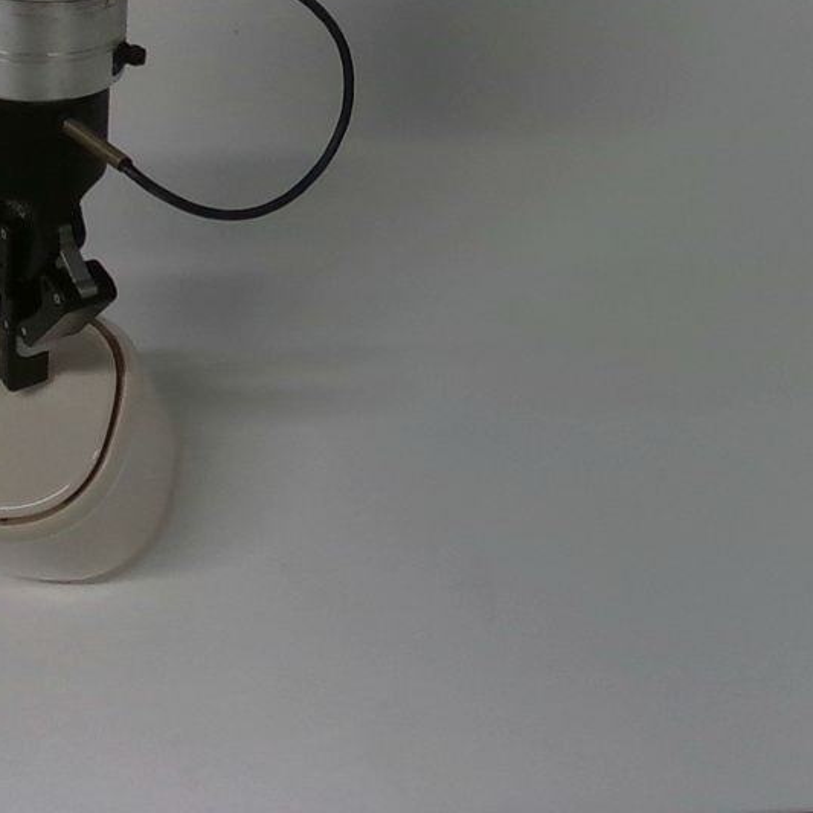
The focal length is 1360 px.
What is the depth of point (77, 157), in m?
0.625
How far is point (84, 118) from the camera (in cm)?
61.7
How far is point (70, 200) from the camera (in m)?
0.632
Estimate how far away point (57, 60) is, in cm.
58.4
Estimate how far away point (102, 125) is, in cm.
63.4
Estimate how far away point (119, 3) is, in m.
0.602
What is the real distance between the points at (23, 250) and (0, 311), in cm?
5.6
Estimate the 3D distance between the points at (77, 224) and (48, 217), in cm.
1.5
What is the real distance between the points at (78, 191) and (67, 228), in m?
0.020
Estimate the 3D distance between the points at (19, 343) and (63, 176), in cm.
11.2
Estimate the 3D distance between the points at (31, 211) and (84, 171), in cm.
3.1
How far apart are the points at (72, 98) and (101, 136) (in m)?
0.030
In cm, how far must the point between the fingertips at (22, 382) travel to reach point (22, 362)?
2.8
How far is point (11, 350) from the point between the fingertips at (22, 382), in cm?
3.1
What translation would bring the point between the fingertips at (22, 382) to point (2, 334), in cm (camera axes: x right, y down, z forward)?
-0.1, -2.6, -2.3
